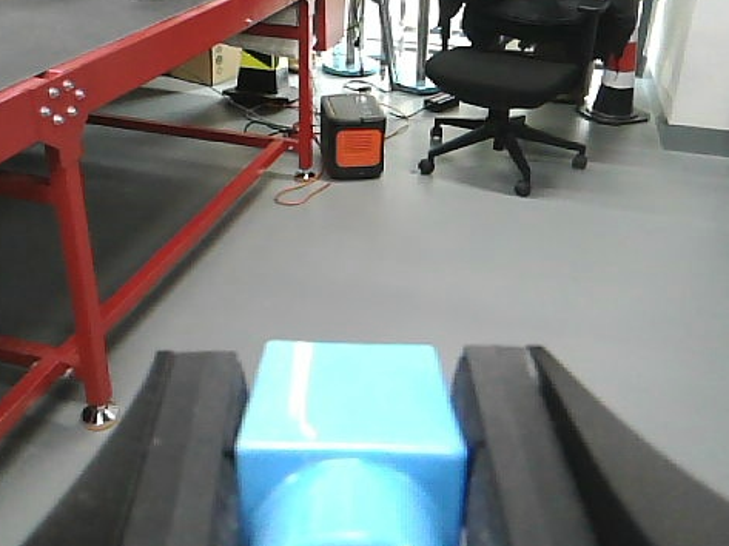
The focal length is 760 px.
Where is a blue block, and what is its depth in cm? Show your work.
Position in the image: (352, 451)
Edge pixels: (235, 450), (466, 471)
Span in pixels = √((466 - 235)² + (471 - 450)²) = 232 px
Real span ≈ 2.6 cm
Depth = focal length · real span / span in pixels = 760 · 2.6 / 232 = 8.5 cm
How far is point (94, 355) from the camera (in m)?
1.586
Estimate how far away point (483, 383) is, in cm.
9.8
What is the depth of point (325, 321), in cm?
203.0
